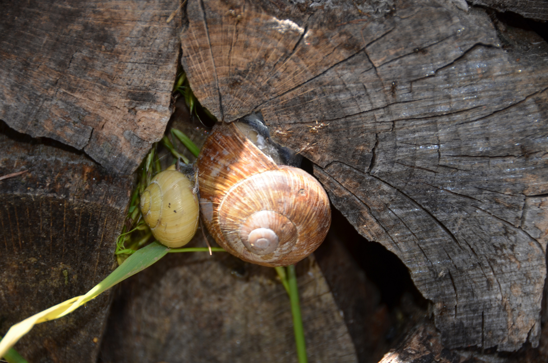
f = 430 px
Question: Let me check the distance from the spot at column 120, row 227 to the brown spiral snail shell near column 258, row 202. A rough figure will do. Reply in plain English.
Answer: Close to 39 mm.

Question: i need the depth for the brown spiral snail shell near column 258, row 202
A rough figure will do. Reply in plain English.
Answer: The camera is 107 mm from the brown spiral snail shell near column 258, row 202.

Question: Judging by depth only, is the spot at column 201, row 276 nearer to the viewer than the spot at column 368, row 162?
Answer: no

